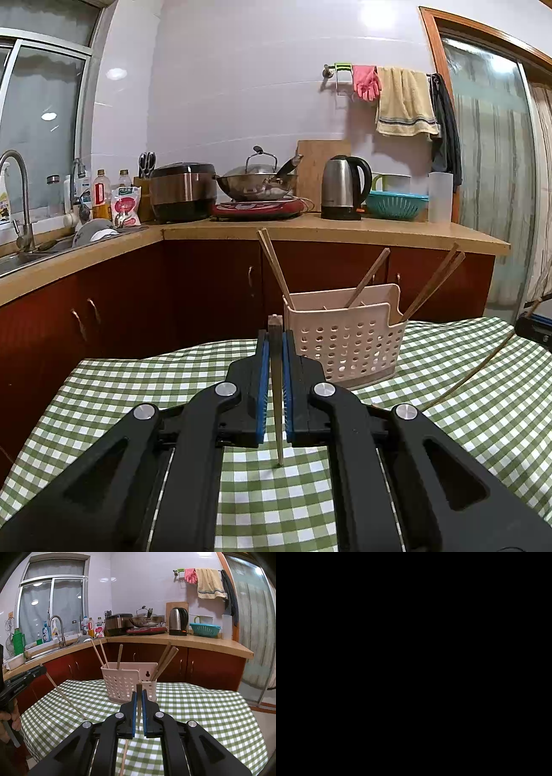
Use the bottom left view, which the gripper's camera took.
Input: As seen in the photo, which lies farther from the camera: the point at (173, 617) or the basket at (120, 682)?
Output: The point at (173, 617).
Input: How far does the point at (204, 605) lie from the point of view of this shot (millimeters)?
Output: About 786 millimeters.
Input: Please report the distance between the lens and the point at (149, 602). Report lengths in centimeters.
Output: About 114.4 centimeters.
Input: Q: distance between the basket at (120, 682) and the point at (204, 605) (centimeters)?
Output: About 109.4 centimeters.
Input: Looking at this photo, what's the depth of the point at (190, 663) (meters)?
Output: About 0.581 meters.
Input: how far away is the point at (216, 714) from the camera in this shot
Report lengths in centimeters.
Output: About 26.7 centimeters.
